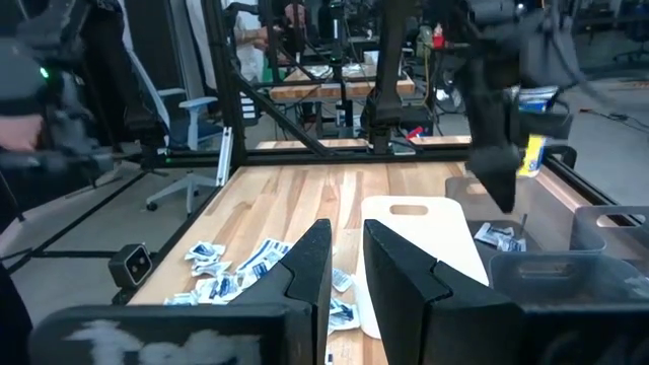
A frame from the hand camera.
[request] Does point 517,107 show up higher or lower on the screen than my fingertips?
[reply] Higher.
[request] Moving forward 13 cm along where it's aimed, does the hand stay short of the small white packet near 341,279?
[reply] Yes.
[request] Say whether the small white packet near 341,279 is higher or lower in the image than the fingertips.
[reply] Lower.
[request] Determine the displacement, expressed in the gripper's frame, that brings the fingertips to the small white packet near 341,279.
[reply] Right: 1.3 cm / down: 22.6 cm / forward: 27.7 cm.
